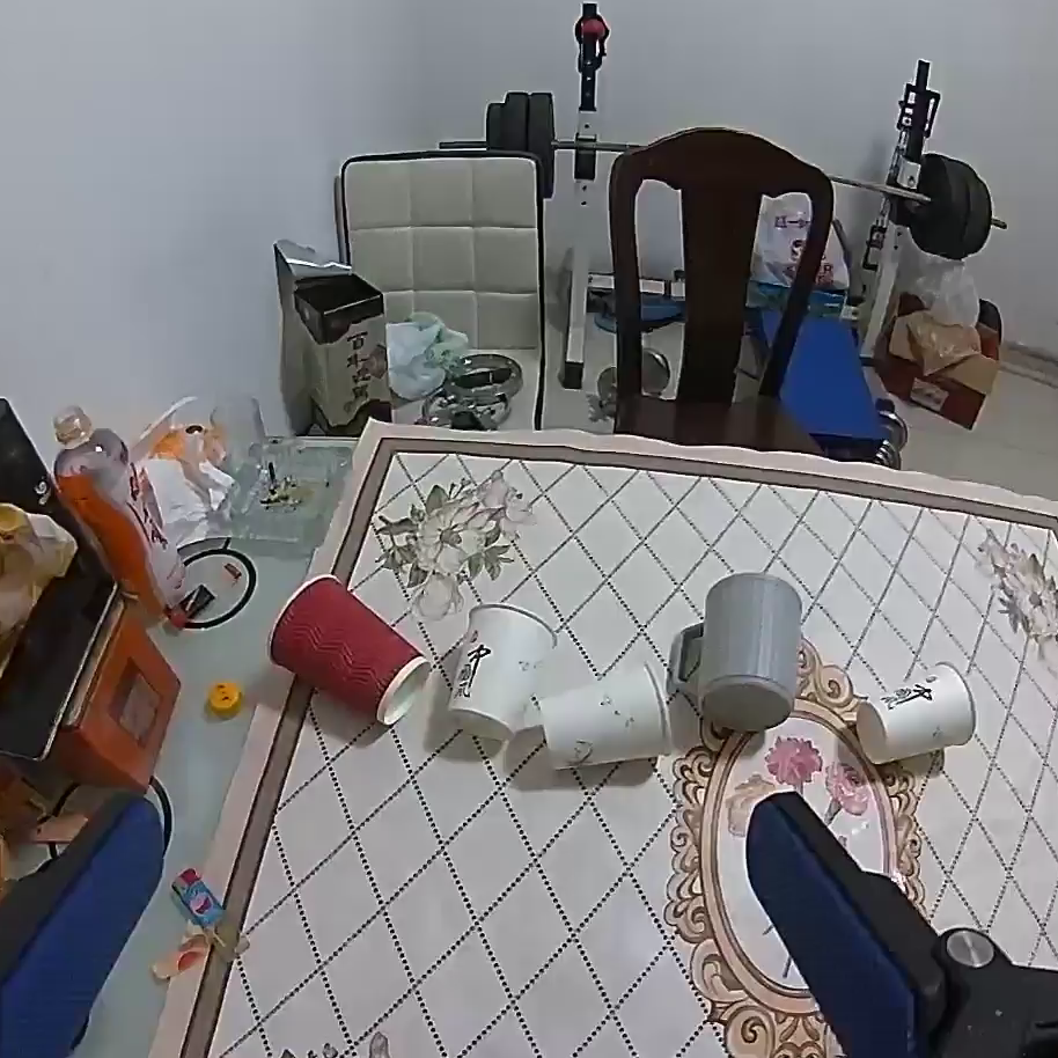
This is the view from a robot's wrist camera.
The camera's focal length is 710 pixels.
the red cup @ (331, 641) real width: 7.0 centimetres
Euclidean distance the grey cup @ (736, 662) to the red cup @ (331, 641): 29.9 centimetres
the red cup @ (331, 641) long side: 12.8 centimetres
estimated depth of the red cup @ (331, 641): 52.5 centimetres
